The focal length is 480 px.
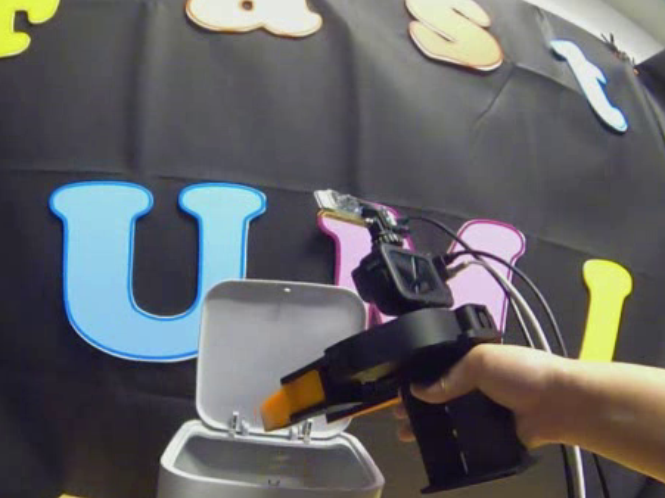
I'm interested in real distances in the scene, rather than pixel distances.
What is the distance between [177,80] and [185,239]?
0.310 meters

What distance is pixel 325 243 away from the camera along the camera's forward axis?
2.445 ft

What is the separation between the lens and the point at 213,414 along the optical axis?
0.529 m

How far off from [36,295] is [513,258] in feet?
2.659

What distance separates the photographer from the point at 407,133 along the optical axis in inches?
31.09

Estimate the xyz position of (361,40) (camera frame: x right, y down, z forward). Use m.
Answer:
(0.099, -0.429, 0.802)

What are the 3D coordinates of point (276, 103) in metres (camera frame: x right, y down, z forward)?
(-0.070, -0.271, 0.752)

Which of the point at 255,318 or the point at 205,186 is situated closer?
the point at 255,318

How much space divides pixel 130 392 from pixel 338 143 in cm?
57.7

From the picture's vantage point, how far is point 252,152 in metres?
0.737

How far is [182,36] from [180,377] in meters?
0.666

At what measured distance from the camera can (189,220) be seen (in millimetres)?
703

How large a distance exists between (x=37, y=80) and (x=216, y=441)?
0.717m

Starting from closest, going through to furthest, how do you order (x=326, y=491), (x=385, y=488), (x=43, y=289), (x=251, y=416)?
(x=326, y=491) → (x=251, y=416) → (x=43, y=289) → (x=385, y=488)

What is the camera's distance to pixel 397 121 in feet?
2.589

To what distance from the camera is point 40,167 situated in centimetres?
64.7

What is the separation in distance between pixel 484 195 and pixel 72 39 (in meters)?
0.758

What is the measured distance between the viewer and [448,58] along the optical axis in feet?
2.764

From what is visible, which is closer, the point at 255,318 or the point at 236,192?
the point at 255,318

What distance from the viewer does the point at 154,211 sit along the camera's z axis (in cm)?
69.2

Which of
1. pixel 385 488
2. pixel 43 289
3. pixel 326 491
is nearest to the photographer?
pixel 326 491

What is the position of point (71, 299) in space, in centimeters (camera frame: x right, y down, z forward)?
(-40.1, 8.2, 64.4)

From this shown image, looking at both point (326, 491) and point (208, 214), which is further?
point (208, 214)
